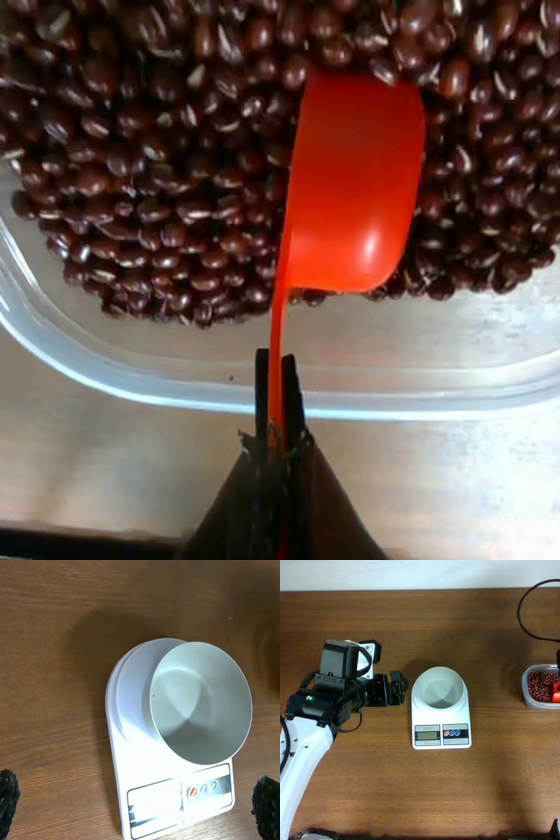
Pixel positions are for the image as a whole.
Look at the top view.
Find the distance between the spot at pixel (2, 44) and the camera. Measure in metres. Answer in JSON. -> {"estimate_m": 0.096}
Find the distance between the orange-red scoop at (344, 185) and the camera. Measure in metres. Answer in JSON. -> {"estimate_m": 0.098}
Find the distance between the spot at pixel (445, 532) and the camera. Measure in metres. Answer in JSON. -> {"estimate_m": 0.332}
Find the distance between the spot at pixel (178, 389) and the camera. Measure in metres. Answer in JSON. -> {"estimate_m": 0.143}
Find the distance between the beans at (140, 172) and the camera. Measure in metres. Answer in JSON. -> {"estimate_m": 0.113}
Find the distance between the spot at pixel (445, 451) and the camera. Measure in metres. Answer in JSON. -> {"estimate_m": 0.272}
